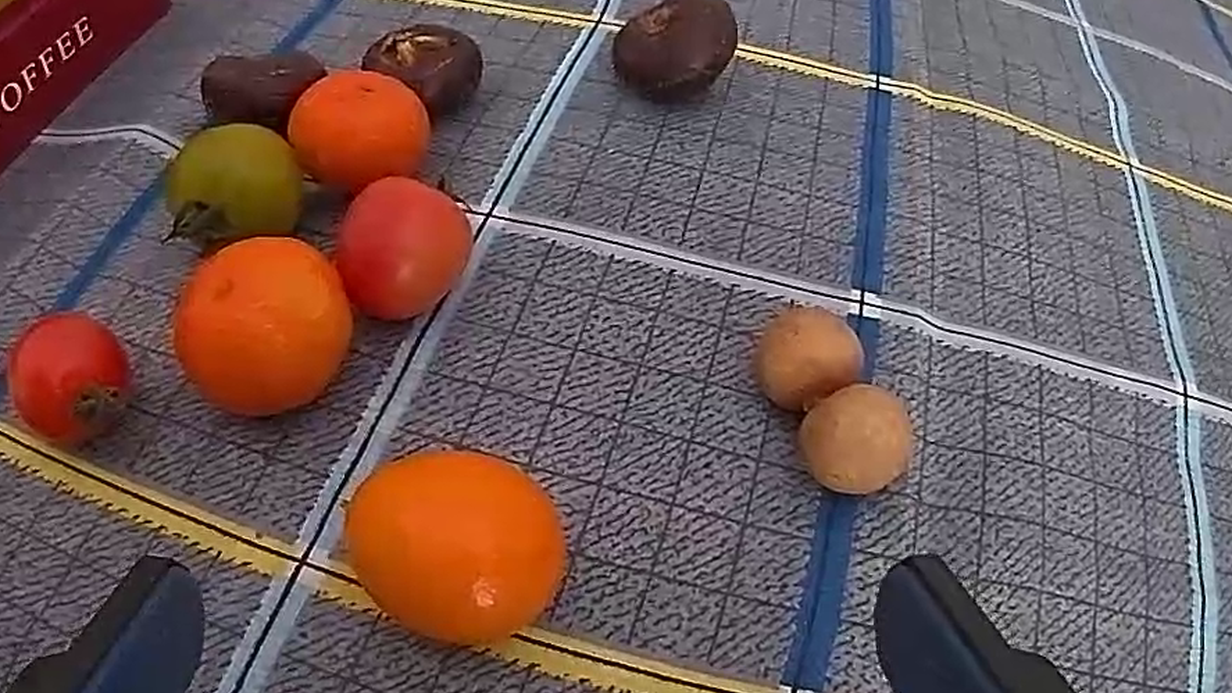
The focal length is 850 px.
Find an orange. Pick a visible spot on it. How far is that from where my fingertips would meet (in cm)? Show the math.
Where the fingertips would meet: pixel (547, 555), depth ~ 12.9 cm
Orange: pixel (264, 322), depth ~ 17.2 cm
Forward = object depth - fingertip depth = 17.2 - 12.9 = 4.3 cm
Right of the fingertips ~ -5.9 cm
Down from the fingertips ~ -3.6 cm
Distance = sqrt(forward**2 + right**2 + down**2) = sqrt(4.3**2 + (-5.9)**2 + (-3.6)**2) = 8.1 cm
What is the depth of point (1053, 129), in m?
0.266
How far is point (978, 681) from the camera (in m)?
0.075
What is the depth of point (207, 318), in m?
0.173
